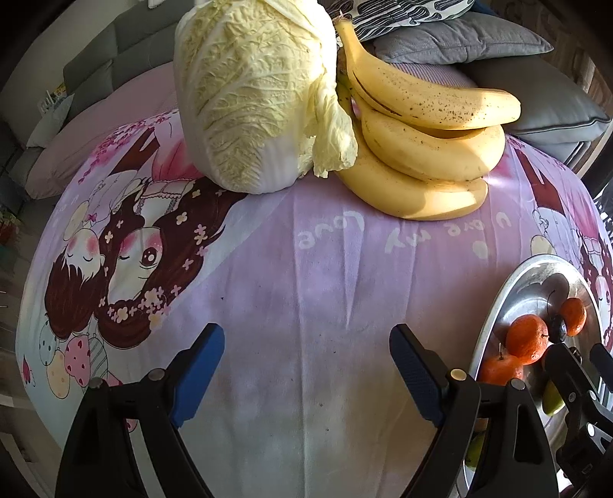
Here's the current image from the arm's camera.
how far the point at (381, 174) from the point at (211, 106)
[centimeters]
12.5 centimetres.
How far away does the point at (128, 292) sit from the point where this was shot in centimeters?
17.7 centimetres.
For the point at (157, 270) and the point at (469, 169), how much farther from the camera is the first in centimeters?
4.3 centimetres.
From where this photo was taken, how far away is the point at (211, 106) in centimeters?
9.8 centimetres.
